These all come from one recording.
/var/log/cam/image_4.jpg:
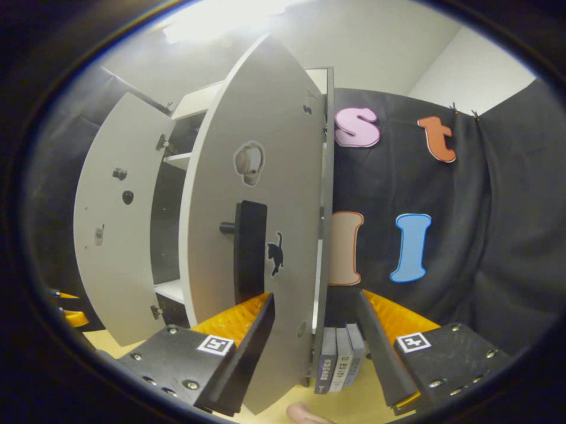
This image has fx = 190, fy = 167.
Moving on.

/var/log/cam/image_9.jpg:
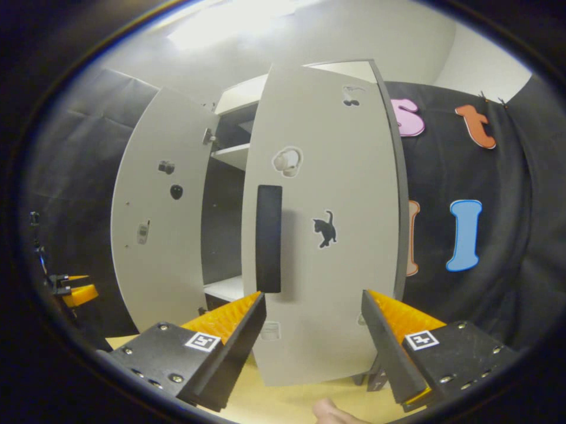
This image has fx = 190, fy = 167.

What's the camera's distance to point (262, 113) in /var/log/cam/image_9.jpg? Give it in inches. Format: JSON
{"answer_in": 11.5}

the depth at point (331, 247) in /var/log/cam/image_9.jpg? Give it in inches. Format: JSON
{"answer_in": 10.9}

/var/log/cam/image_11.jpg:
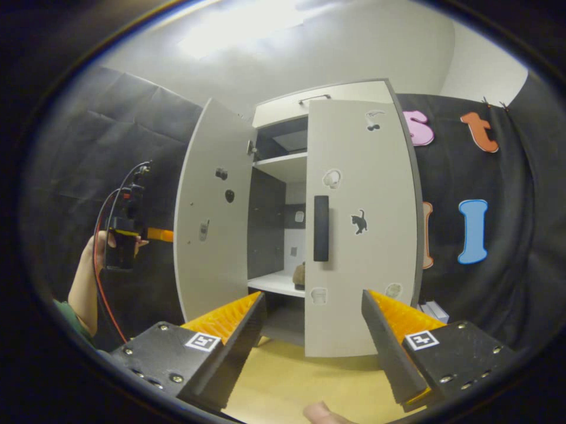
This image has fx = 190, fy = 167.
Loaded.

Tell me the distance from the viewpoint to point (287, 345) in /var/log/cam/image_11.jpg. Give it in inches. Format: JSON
{"answer_in": 21.9}

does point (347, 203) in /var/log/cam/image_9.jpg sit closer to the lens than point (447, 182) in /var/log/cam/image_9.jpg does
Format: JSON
{"answer": true}

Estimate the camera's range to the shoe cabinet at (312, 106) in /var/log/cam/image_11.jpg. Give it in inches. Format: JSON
{"answer_in": 17.2}

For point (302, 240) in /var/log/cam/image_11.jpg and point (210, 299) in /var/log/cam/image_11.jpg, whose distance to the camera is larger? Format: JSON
{"answer": "point (302, 240) in /var/log/cam/image_11.jpg"}

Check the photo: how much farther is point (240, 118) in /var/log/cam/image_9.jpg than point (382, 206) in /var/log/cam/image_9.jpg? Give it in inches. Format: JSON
{"answer_in": 10.7}

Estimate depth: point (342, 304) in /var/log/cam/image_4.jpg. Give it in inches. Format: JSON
{"answer_in": 25.2}

